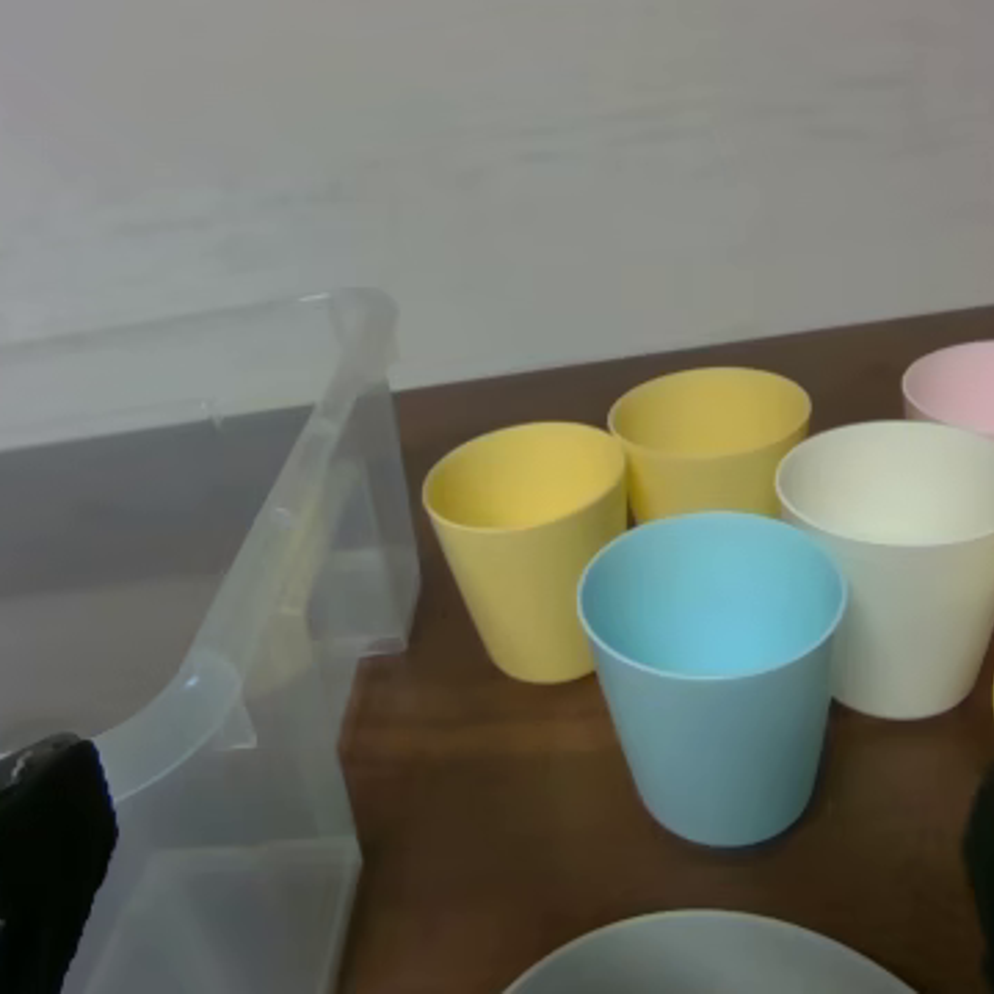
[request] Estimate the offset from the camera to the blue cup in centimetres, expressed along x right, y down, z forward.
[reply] 6.0, 3.1, 28.7
